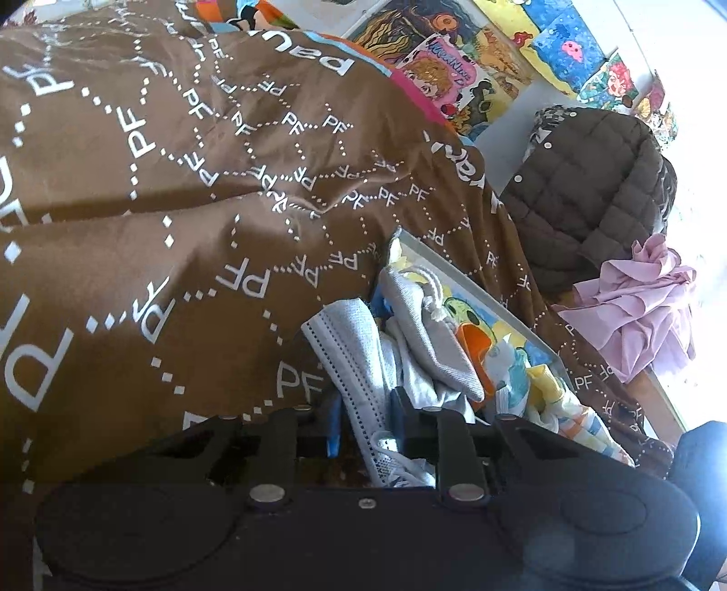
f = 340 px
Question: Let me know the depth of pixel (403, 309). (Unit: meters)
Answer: Roughly 0.216 m from the viewpoint.

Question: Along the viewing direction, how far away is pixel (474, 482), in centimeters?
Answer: About 6.2 cm.

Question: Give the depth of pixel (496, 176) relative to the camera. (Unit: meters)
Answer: The depth is 1.083 m.

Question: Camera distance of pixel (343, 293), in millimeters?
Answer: Close to 299 mm.

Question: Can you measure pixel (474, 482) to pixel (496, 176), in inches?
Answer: It comes to 48.3 in.

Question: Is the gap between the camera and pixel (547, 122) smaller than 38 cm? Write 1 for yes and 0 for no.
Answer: 0

